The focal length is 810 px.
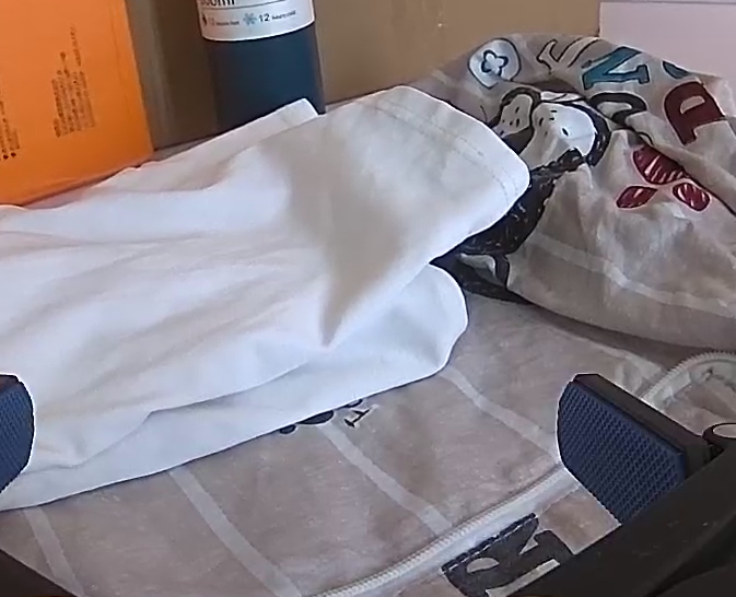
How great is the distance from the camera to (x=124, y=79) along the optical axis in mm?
468

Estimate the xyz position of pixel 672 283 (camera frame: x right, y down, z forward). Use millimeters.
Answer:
(105, -3, 269)

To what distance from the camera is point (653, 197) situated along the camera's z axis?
32.2 centimetres

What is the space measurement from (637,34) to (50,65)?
501mm

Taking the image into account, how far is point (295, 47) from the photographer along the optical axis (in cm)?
44.9

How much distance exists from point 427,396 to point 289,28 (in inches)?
10.19

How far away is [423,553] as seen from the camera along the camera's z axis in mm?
210

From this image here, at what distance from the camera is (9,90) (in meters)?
0.43

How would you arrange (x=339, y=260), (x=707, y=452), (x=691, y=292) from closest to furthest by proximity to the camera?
(x=707, y=452)
(x=691, y=292)
(x=339, y=260)

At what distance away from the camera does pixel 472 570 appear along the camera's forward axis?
204mm

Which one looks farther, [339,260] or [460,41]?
[460,41]

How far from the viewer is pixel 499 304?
0.31m

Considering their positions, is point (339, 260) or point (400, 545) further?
point (339, 260)

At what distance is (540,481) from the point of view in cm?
23.0

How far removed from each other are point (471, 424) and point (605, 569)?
0.615ft

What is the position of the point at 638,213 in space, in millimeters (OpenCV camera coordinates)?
(103, -30, 298)

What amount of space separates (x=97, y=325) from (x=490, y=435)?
0.13m
